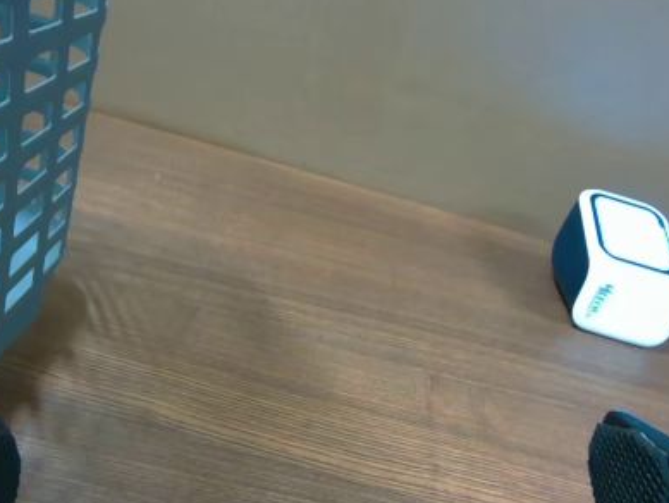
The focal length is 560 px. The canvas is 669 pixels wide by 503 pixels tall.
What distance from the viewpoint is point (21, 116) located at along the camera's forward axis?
0.21m

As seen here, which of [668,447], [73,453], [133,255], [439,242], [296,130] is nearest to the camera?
[668,447]

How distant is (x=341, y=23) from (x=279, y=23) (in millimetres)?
62

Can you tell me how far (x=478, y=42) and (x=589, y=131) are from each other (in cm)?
14.8

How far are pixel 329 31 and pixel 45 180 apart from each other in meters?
0.37

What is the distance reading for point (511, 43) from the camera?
0.54 meters

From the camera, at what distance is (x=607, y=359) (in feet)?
1.52

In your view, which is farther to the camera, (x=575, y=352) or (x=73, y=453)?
(x=575, y=352)

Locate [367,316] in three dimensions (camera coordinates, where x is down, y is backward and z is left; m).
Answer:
(0.048, -0.423, -0.024)

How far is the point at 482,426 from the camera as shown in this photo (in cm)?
35.9

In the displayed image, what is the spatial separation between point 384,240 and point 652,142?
0.30m

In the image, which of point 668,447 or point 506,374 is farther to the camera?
point 506,374

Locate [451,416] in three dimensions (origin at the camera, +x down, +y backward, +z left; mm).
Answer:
(104, -358, -74)

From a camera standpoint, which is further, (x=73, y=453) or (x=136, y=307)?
(x=136, y=307)

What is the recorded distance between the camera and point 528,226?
2.089 ft

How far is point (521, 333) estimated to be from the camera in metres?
0.46

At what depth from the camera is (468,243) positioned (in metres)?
0.58

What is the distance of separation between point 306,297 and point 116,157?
0.25 metres

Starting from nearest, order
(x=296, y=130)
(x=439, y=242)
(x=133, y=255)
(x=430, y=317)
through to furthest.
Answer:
(x=133, y=255) → (x=430, y=317) → (x=439, y=242) → (x=296, y=130)

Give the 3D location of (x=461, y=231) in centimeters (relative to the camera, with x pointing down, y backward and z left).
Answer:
(-2.1, -59.6, -13.4)

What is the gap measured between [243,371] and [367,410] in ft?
0.26

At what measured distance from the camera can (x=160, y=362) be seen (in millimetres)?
328

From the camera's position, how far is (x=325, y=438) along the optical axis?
12.40 inches
